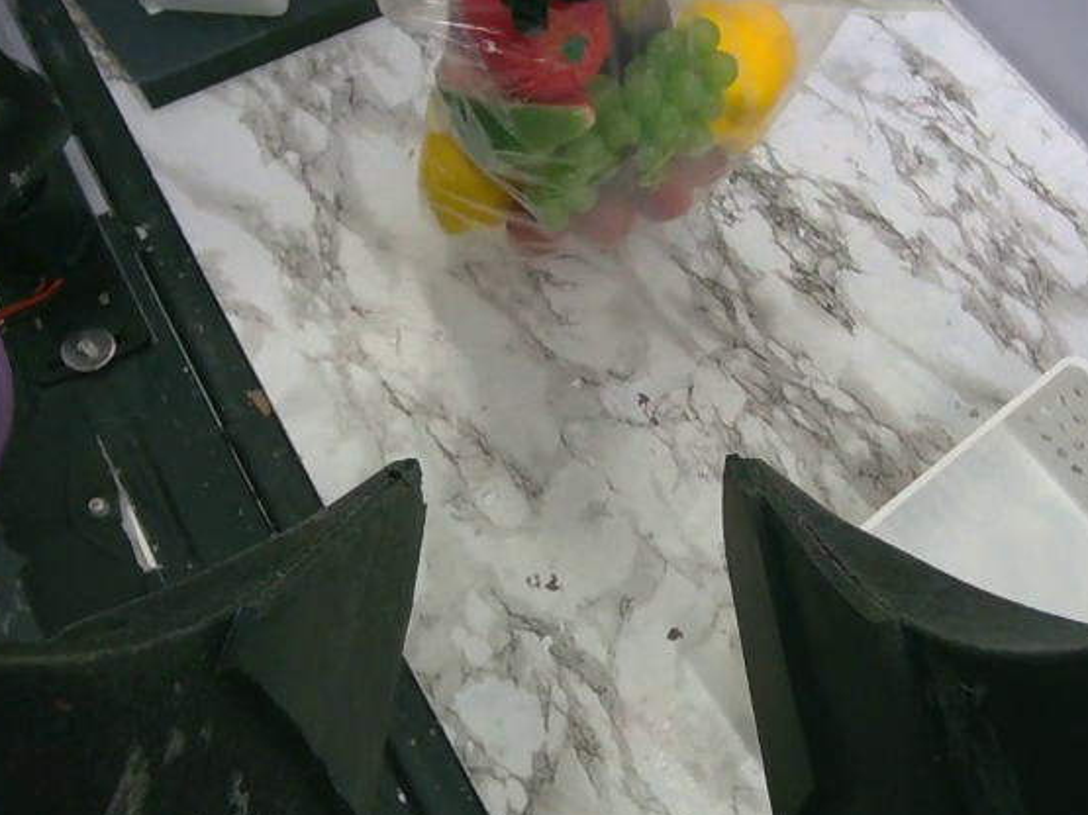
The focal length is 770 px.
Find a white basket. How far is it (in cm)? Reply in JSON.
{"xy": [1034, 514], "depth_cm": 52.7}
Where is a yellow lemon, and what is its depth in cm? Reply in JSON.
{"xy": [753, 30], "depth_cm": 37.2}
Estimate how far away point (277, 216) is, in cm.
53.5
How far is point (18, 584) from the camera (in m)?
0.417
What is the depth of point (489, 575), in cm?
45.8
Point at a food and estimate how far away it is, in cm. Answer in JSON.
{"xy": [545, 67], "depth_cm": 31.1}
